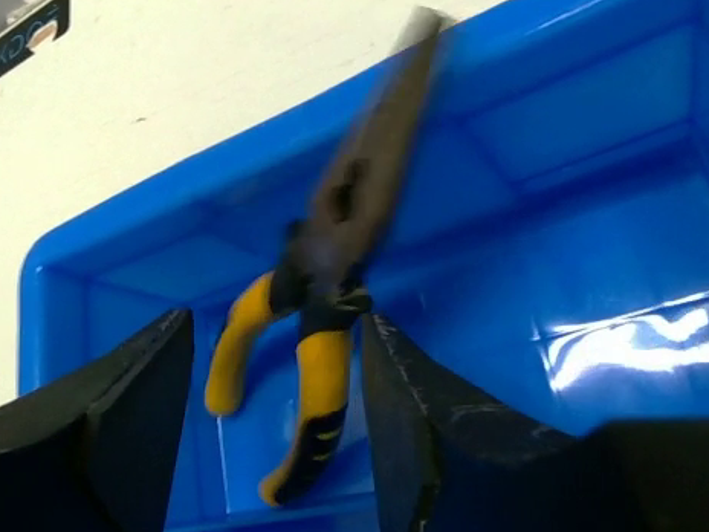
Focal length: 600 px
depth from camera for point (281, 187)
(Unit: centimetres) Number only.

16.1

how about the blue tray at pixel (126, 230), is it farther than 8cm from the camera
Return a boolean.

true

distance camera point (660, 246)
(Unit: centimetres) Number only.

17.6

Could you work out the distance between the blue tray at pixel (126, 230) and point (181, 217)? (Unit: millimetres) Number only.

17

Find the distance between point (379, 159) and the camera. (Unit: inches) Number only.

5.1

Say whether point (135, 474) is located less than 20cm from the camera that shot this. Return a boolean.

true

